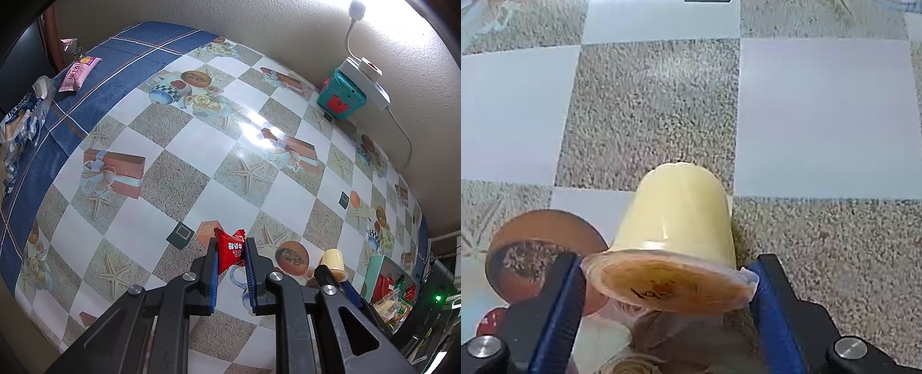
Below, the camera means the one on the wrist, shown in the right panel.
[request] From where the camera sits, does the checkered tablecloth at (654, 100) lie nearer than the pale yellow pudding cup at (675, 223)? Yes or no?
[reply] No.
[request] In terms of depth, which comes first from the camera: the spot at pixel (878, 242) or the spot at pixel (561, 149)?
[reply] The spot at pixel (878, 242).
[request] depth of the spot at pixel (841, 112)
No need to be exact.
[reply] 15 centimetres.
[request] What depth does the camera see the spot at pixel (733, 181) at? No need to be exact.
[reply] 15 centimetres.
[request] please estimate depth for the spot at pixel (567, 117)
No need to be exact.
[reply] 17 centimetres.
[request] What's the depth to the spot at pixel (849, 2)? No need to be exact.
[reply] 16 centimetres.
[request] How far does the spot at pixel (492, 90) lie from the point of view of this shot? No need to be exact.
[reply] 18 centimetres.
